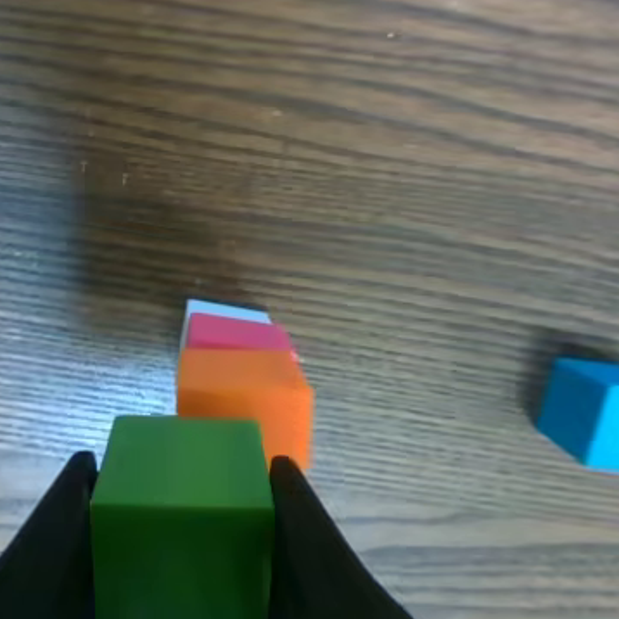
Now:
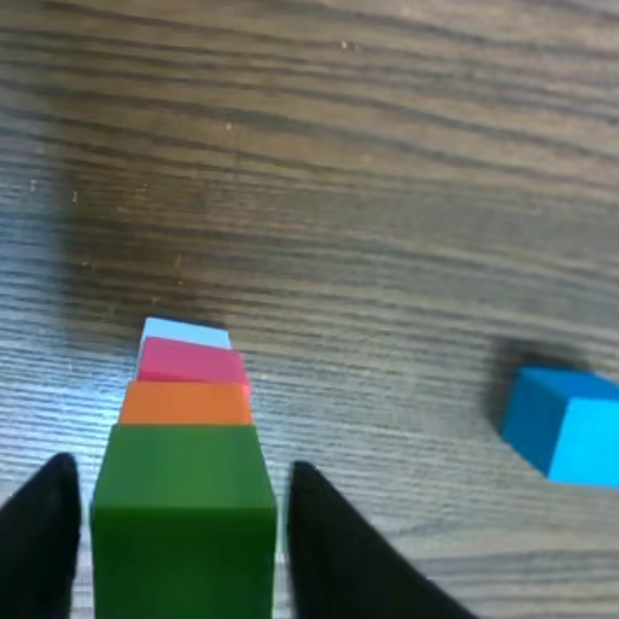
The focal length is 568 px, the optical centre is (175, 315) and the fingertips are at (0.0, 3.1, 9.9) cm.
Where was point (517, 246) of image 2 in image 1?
[558, 237]
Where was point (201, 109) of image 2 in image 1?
[250, 96]
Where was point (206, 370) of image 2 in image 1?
[254, 350]
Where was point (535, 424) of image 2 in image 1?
[571, 415]
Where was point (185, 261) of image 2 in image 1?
[229, 245]
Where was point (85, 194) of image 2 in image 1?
[134, 176]
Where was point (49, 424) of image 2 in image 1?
[89, 402]
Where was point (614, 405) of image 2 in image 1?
out of view
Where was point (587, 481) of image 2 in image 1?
out of view
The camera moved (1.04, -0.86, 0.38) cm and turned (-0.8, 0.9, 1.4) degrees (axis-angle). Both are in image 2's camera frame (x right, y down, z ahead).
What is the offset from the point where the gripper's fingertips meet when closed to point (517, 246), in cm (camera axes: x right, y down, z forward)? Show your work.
Same point in image 1: (558, 237)
Lens distortion: small
With the camera's turn undone = (558, 237) rotated by (0.8, -0.9, -1.4) degrees = (544, 221)
Parallax in x = 544 − 517 = 27 px
Pixels from centre = 544 − 175 = 369 px
Depth = (focal length × move right − pixels from centre × move ahead) ÷ parallax = (568 × 1.04 − 369 × 0.38) ÷ 27 = (590.72 − 140.22) ÷ 27 = 450.5 ÷ 27 = 16.7 cm
Right of the camera = (x − centre x) × depth ÷ focal length = (517 − 175) × 16.7 ÷ 568 = 10.1 cm
Down from the camera = (y − centre y) × depth ÷ focal length = (246 − 315) × 16.7 ÷ 568 = -2.0 cm
Offset = (right, down, depth) − fingertips = (10.1, -2.0, 16.7) − (0.0, 3.1, 9.9) = (10.1, -5.1, 6.8) cm
Between the fingers? no
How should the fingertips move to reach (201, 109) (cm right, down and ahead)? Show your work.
Same point in image 1: (250, 96)
Lens distortion: small
With the camera's turn undone = (250, 96) rotated by (0.8, -0.9, -1.4) degrees = (236, 86)
Parallax in x = 236 − 201 = 35 px
Pixels from centre = 236 − 175 = 61 px
Depth = (focal length × move right − pixels from centre × move ahead) ÷ parallax = (568 × 1.04 − 61 × 0.38) ÷ 35 = (590.72 − 23.18) ÷ 35 = 567.54 ÷ 35 = 16.2 cm
Right of the camera = (x − centre x) × depth ÷ focal length = (201 − 175) × 16.2 ÷ 568 = 0.7 cm
Down from the camera = (y − centre y) × depth ÷ focal length = (109 − 315) × 16.2 ÷ 568 = -5.9 cm
Offset = (right, down, depth) − fingertips = (0.7, -5.9, 16.2) − (0.0, 3.1, 9.9) = (0.7, -9.0, 6.3) cm
Between the fingers? no
